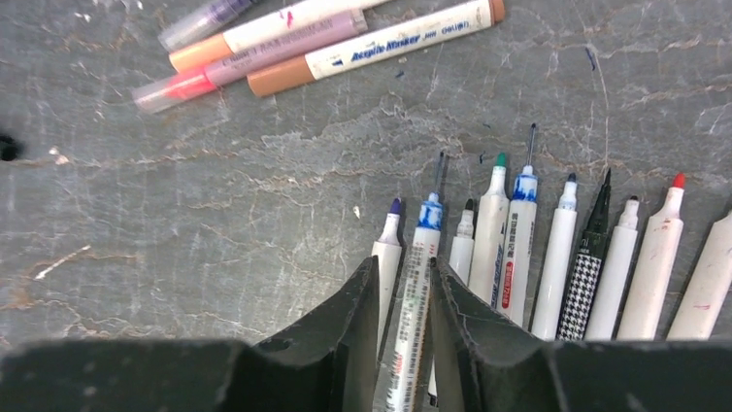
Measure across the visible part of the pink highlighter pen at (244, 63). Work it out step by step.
Actual size: about 11.8 cm
Opposite edges: (137, 104), (363, 19)
Size in the image = sqrt((363 - 137)^2 + (104 - 19)^2) = 241 px
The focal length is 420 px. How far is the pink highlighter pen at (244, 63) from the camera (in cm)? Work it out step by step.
Distance = focal length * actual size / size in the image = 420 * 11.8 / 241 = 20.6 cm
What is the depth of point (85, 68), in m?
0.222
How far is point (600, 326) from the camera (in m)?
0.168
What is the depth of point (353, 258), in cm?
19.2
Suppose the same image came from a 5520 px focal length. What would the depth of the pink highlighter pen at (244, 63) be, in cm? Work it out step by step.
Distance = focal length * actual size / size in the image = 5520 * 11.8 / 241 = 270.3 cm
